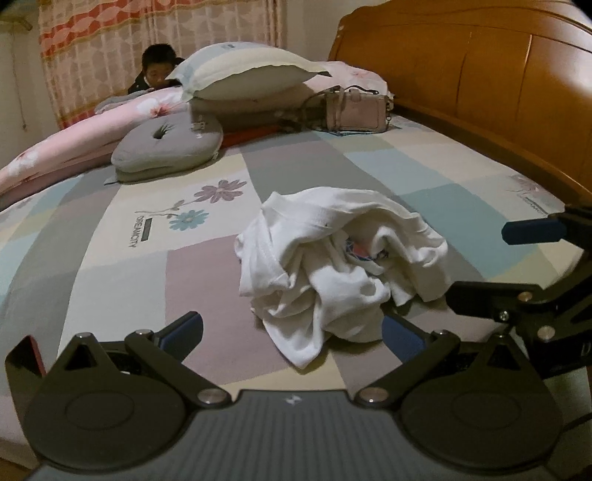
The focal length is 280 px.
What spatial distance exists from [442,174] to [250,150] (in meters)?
0.495

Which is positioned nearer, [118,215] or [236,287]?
[236,287]

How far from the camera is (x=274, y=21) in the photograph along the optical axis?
1828 millimetres

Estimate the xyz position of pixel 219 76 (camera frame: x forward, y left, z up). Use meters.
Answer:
(0.605, 0.195, 0.459)

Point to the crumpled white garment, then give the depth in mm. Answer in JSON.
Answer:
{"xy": [333, 274], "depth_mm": 234}

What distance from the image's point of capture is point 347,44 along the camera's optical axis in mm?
1316

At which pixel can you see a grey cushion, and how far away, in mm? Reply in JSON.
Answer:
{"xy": [167, 148], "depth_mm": 607}

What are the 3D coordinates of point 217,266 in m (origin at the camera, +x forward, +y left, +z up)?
(0.361, 0.103, -0.022)

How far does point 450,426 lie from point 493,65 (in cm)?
100.4

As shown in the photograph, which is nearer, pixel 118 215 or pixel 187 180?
pixel 118 215

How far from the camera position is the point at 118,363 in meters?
0.078

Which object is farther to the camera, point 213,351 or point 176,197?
point 176,197

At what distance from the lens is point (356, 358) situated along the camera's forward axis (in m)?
0.253

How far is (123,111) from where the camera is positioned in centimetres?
72.0

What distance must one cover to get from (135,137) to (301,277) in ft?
2.311

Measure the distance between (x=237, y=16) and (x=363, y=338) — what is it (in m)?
2.652

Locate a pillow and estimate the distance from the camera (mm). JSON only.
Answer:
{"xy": [244, 70], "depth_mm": 620}

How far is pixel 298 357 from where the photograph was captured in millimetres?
244

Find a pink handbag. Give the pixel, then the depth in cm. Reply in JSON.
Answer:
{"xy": [357, 110], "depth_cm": 79.0}

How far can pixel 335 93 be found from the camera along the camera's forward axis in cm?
77.3

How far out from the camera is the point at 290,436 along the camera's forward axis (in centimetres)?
4.7

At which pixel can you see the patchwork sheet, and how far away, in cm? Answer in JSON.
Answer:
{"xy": [147, 281], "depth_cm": 34.4}
